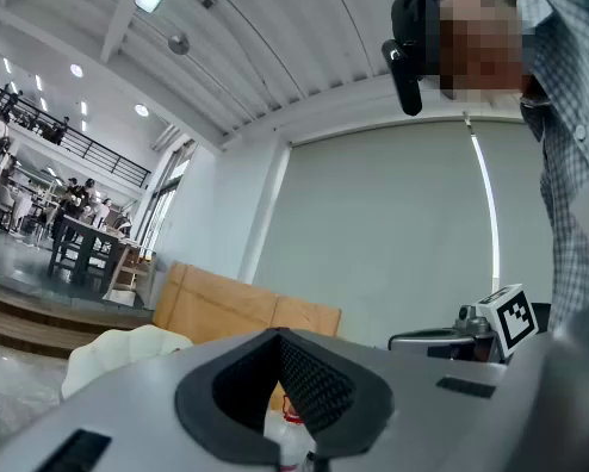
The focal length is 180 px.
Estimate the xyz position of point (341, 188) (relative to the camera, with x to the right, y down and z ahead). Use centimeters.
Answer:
(39.1, -38.8, 146.2)

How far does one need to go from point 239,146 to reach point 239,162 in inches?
15.06

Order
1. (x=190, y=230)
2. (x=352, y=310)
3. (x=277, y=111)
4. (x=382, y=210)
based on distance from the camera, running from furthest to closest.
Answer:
(x=190, y=230), (x=277, y=111), (x=382, y=210), (x=352, y=310)

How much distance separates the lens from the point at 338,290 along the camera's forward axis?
1187 millimetres

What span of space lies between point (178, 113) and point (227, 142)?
0.749m

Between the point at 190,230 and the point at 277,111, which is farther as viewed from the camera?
the point at 190,230

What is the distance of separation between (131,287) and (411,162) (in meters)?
4.017

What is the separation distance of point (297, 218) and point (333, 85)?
1.404 meters

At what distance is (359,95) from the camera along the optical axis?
136.1cm

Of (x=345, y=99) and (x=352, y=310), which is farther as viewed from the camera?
(x=345, y=99)

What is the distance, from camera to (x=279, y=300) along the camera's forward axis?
110.5 cm

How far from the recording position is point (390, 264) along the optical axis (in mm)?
1097

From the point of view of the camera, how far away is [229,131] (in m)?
2.299

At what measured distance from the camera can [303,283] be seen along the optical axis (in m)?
1.315

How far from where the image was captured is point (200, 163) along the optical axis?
109.14 inches

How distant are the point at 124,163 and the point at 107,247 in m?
5.038

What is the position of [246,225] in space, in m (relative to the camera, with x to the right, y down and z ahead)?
(-0.427, -0.092, 1.560)

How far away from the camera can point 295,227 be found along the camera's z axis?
1.539 m

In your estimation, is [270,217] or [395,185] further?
[270,217]

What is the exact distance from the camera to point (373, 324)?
3.308 ft

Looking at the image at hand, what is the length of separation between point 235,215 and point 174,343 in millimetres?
1221

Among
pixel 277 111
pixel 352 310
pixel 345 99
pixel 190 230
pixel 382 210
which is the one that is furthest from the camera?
pixel 190 230

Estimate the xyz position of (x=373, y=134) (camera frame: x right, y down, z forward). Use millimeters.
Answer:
(746, -937, 1506)
